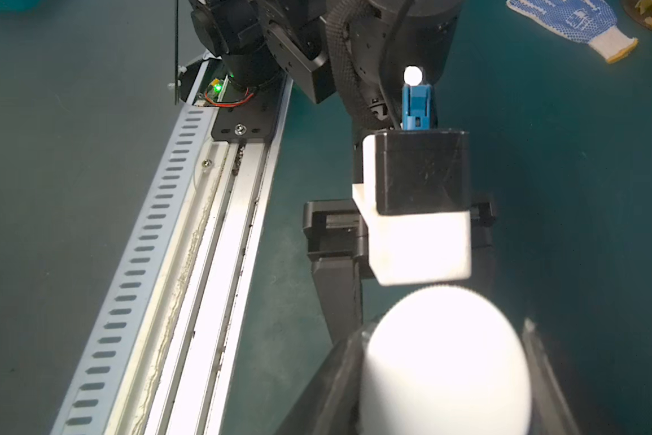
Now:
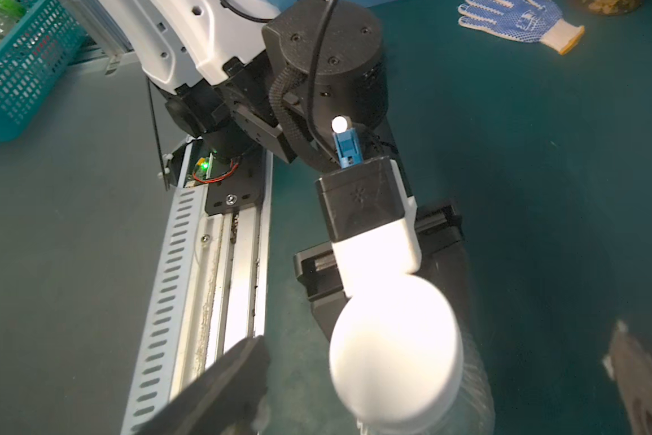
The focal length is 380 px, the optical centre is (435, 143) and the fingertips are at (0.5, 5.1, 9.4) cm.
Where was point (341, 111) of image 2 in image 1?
[407, 61]
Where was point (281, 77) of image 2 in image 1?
[346, 3]
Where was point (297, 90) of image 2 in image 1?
[356, 23]
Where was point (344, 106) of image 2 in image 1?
[404, 56]
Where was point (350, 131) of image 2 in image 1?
[426, 88]
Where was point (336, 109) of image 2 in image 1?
[395, 57]
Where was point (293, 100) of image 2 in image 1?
[345, 34]
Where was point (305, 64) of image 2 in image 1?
out of view
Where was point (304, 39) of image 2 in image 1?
out of view
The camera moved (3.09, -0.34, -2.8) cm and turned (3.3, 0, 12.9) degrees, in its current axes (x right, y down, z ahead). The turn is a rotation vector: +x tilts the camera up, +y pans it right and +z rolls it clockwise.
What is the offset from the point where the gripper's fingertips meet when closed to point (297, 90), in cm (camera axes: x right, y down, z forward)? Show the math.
Same point in image 1: (356, 23)
Lens distortion: small
With the camera's turn undone = (356, 23) rotated by (-3.3, 0, -12.9) degrees = (335, 67)
Disparity in x = 335 − 297 = 38 px
Pixels from centre = 335 − 435 = -100 px
Depth = (focal length × move right − pixels from centre × move ahead) ÷ disparity = (380 × 3.09 − (-100) × (-2.8)) ÷ 38 = (1174.2 − 280) ÷ 38 = 894.2 ÷ 38 = 23.5 cm
Right of the camera ≈ -8.5 cm
Down from the camera ≈ -3.1 cm
From the fingertips = (right, down, depth) − fingertips = (-8.5, -3.1, 23.5) − (0.5, 5.1, 9.4) = (-9.0, -8.2, 14.1) cm
Is that point where the fingertips would close? no
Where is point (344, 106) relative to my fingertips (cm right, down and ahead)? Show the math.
Same point in image 1: (404, 56)
Lens distortion: small
With the camera's turn undone = (404, 56) rotated by (-3.3, 0, -12.9) degrees = (388, 88)
Disparity in x = 388 − 344 = 44 px
Pixels from centre = 388 − 435 = -47 px
Depth = (focal length × move right − pixels from centre × move ahead) ÷ disparity = (380 × 3.09 − (-47) × (-2.8)) ÷ 44 = (1174.2 − 131.6) ÷ 44 = 1042.6 ÷ 44 = 23.7 cm
Right of the camera = (x − centre x) × depth ÷ focal length = (344 − 435) × 23.7 ÷ 380 = -5.7 cm
Down from the camera = (y − centre y) × depth ÷ focal length = (106 − 143) × 23.7 ÷ 380 = -2.3 cm
From the fingertips = (right, down, depth) − fingertips = (-5.7, -2.3, 23.7) − (0.5, 5.1, 9.4) = (-6.2, -7.4, 14.3) cm
Is that point where the fingertips would close? no
